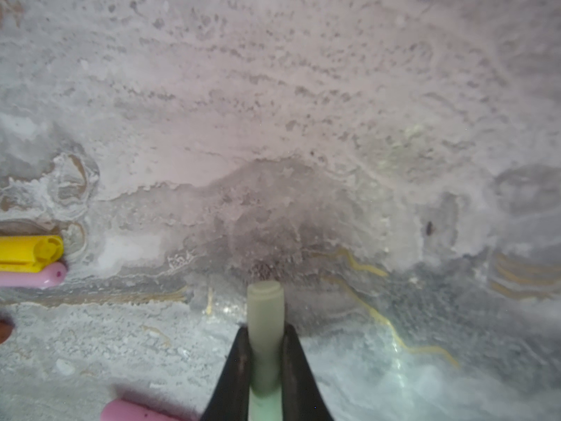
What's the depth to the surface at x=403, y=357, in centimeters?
roughly 10.0 centimeters

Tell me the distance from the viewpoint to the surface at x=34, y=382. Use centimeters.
roughly 12.5 centimeters

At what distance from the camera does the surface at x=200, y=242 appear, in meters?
roughly 0.095 meters

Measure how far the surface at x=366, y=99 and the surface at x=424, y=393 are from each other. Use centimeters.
roughly 11.1 centimeters

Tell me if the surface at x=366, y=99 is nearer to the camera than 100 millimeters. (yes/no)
yes

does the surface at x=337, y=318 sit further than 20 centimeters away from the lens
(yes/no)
no

